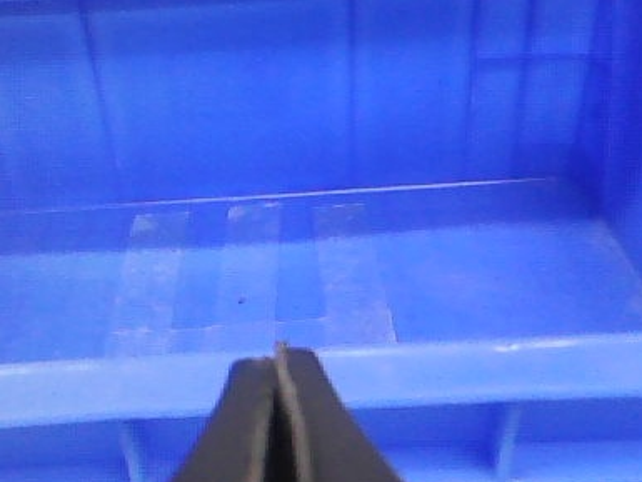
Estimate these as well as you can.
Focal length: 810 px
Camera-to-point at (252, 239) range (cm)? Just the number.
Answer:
43.2
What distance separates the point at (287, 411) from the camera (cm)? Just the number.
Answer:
9.7
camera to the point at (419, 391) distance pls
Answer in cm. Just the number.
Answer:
14.2
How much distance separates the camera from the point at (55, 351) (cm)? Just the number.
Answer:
37.4
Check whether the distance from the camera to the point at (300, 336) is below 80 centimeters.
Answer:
Yes
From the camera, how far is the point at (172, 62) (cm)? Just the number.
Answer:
41.3
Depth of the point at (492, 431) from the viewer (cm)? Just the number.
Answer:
15.4
